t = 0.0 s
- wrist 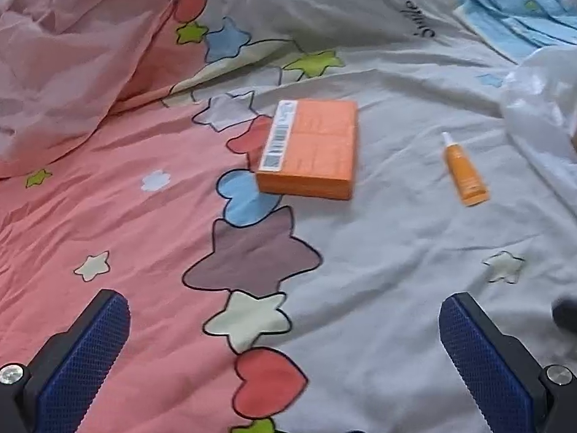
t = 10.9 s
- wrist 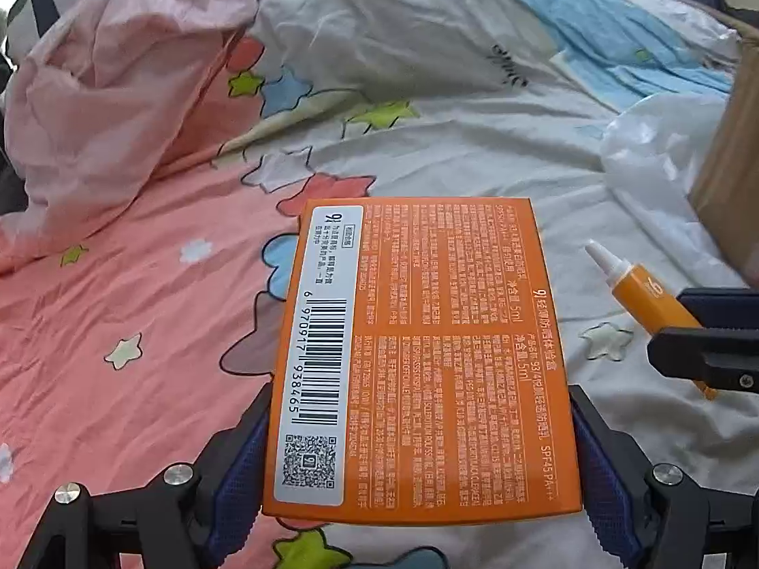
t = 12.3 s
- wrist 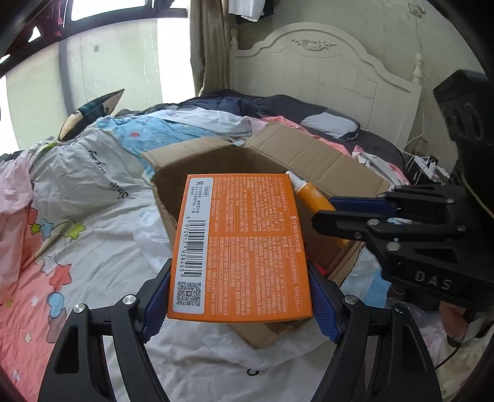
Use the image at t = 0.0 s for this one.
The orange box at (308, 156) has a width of 3 in.
